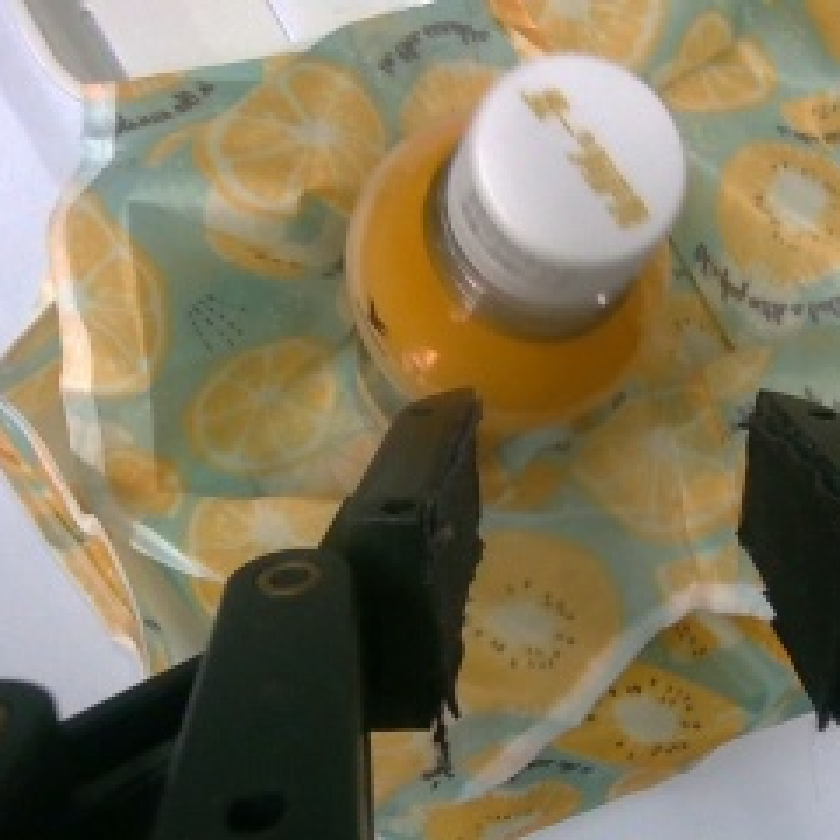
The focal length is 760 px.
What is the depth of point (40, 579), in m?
0.225
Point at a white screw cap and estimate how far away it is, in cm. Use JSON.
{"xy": [533, 246], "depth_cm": 10.2}
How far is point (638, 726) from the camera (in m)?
0.192
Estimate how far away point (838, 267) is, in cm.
20.9
